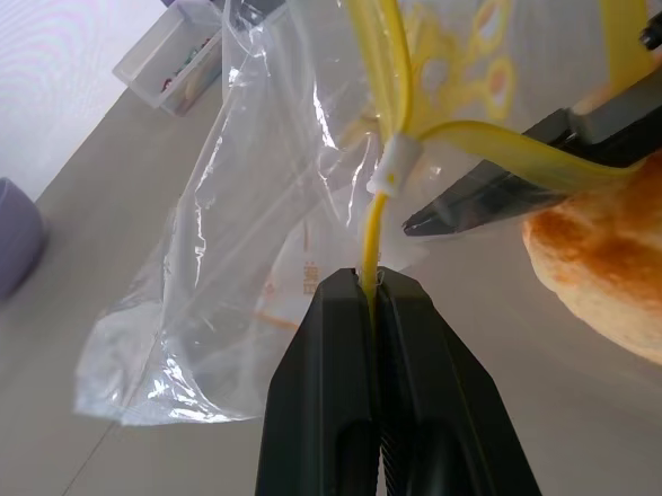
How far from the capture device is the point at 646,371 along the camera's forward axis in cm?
12.4

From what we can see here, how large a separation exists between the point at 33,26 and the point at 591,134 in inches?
32.93

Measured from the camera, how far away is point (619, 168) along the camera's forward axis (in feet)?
0.34

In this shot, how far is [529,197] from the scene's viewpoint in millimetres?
116

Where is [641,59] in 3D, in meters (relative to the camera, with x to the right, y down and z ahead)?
(0.065, -0.040, 0.095)

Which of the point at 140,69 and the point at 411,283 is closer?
the point at 411,283

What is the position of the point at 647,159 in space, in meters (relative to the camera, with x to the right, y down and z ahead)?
(0.078, -0.022, 0.111)

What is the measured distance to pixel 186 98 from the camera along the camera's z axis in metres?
0.41

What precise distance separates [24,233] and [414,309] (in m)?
0.46

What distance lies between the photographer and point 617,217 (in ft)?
0.37

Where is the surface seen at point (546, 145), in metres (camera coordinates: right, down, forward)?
(0.048, -0.023, 0.101)

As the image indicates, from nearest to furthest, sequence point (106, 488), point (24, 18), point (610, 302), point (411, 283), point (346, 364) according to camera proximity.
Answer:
point (346, 364) → point (411, 283) → point (610, 302) → point (106, 488) → point (24, 18)

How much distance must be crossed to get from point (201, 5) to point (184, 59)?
0.06 m

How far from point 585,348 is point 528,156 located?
0.07m

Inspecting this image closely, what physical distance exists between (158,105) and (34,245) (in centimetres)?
18.2

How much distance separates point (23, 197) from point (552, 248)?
461 millimetres

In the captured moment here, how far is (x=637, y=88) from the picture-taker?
3.64 inches

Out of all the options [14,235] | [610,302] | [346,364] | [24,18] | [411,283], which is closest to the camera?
[346,364]

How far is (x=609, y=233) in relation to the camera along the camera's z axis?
0.11m

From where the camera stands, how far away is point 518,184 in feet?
0.37

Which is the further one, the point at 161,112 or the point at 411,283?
the point at 161,112

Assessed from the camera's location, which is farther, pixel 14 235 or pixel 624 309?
pixel 14 235

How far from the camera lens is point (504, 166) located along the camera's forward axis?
0.351 feet
